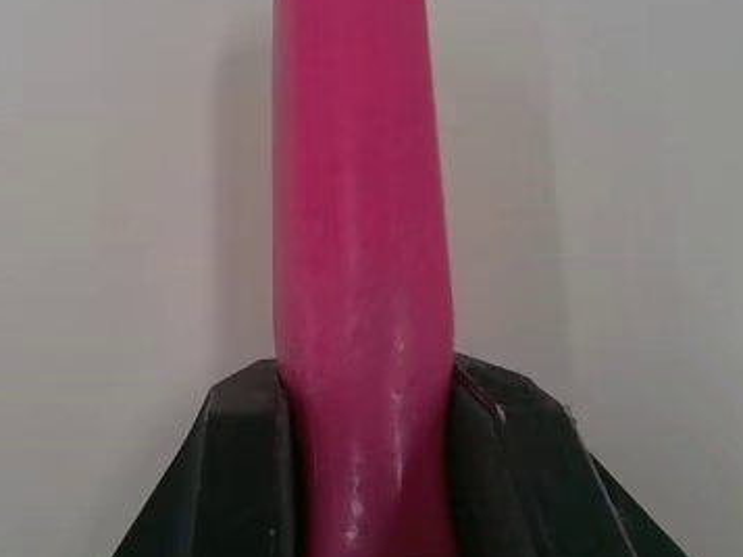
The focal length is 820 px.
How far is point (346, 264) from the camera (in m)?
0.088
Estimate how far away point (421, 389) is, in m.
0.084
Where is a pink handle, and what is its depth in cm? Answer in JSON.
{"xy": [361, 229], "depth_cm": 9.0}
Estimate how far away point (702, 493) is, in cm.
10.2
